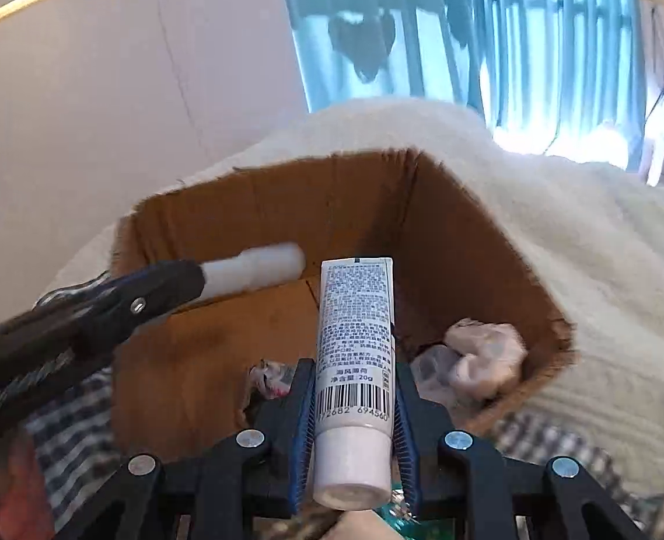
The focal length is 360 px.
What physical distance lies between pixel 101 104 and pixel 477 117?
732 millimetres

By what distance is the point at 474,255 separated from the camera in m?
0.27

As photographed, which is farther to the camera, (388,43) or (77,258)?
(388,43)

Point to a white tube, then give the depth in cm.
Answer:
(357, 342), 11.2 cm

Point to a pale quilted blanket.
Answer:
(646, 307)

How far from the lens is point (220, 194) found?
0.873 feet

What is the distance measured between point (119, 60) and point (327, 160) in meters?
0.49

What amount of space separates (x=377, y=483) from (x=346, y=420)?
1.9 centimetres

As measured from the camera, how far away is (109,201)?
557mm

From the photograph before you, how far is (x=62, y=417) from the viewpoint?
209mm

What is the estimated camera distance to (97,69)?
0.44m

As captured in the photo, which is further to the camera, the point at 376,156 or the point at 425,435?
the point at 376,156

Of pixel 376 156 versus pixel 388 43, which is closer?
pixel 376 156

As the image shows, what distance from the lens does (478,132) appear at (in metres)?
0.61

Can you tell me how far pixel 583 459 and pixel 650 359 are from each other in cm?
12.3

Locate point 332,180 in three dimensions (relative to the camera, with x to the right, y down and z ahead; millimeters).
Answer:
(0, -76, 300)

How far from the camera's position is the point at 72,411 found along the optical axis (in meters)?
0.22

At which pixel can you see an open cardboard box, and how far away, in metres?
(471, 225), 0.268 metres

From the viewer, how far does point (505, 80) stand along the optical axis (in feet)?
5.90

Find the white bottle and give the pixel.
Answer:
(261,266)

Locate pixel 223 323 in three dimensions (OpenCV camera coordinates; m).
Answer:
(-0.107, 0.052, 0.343)
